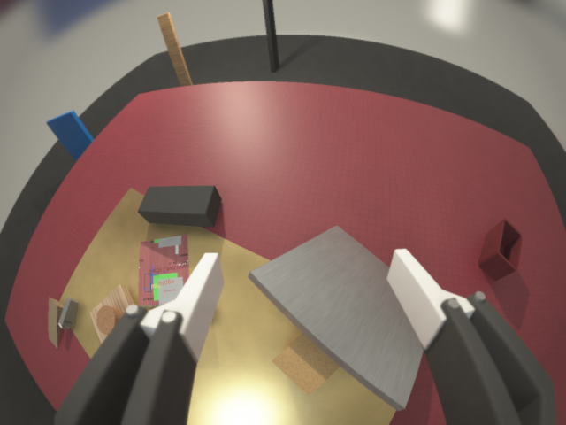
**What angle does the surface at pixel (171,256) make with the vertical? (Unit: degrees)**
82°

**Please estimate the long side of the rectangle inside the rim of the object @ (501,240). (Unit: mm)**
70mm

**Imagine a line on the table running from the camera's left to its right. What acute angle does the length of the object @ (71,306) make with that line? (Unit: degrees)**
73°

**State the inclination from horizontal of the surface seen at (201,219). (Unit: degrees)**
89°

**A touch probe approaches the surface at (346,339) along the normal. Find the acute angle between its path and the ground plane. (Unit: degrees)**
54°

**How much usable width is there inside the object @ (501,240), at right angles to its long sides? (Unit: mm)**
46mm

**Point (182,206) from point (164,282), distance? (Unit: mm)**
113mm

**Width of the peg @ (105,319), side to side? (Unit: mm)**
41mm

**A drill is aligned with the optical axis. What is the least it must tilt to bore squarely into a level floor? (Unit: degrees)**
32°

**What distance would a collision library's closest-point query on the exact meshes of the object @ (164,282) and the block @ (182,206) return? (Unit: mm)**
15mm

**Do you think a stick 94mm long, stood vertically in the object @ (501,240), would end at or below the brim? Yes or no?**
no

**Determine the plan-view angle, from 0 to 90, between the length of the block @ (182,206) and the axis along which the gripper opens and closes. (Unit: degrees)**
5°

